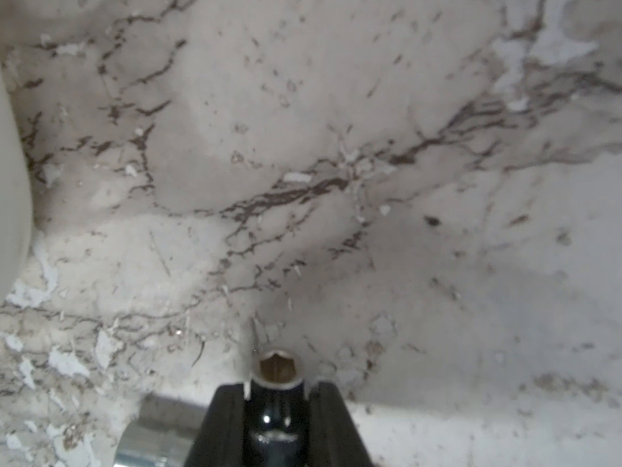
Where along the depth axis is the spot at pixel column 411, row 24, counting from the camera?
(A) 13.6cm
(B) 7.7cm
(C) 24.0cm
(B)

Estimate depth: the marble desktop at pixel column 367, row 92.
(A) 3.1cm
(B) 5.0cm
(C) 8.2cm
(C)

Range to the spot at pixel column 128, row 161?
(A) 8.8cm
(B) 4.8cm
(C) 16.4cm
(D) 30.4cm
(A)

What distance separates the spot at pixel column 502, row 113 from the camera?
(A) 8.3cm
(B) 18.0cm
(A)

